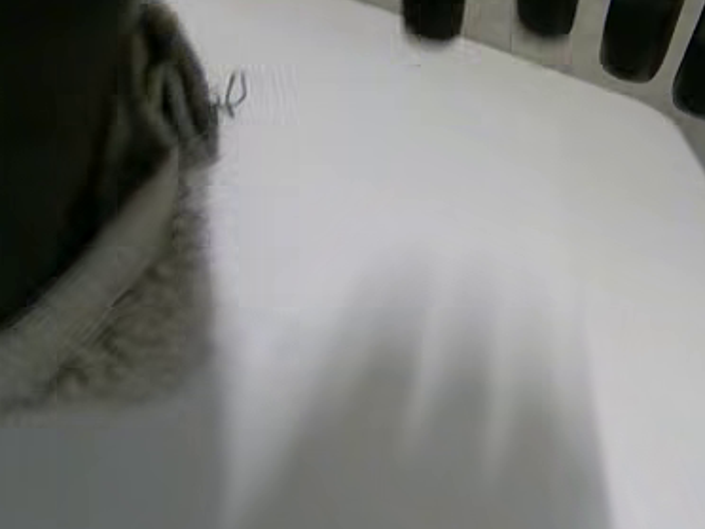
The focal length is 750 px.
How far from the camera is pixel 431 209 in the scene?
1.201 ft

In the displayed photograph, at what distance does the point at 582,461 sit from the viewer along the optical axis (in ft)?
0.829

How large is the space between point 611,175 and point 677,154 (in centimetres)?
13.6

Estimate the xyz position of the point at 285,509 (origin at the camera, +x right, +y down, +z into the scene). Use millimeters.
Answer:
(-18, 67, 207)

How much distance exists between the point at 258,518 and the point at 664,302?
0.245 metres

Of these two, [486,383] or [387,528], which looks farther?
[486,383]

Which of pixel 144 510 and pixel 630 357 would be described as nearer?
pixel 144 510

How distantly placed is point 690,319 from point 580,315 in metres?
0.070

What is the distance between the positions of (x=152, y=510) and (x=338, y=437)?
60 millimetres

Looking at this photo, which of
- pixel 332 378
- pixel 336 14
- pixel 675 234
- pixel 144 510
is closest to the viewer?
pixel 144 510

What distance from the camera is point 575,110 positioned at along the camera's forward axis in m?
0.613

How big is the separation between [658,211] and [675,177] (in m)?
0.095

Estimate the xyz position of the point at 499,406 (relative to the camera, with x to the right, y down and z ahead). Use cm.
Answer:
(5.2, 5.1, 26.3)

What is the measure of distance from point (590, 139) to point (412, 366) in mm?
354

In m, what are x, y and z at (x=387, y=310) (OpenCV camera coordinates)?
(0.014, 0.018, 0.289)

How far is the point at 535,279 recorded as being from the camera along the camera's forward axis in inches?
13.40

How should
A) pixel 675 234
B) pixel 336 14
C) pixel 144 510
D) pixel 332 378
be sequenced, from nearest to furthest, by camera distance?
pixel 144 510, pixel 332 378, pixel 675 234, pixel 336 14

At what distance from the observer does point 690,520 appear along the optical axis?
9.62 inches

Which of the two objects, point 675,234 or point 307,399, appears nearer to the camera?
point 307,399

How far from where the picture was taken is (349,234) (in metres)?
0.325

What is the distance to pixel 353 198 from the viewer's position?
1.164 ft

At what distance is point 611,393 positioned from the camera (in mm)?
288

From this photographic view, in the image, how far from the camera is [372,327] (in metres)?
0.278
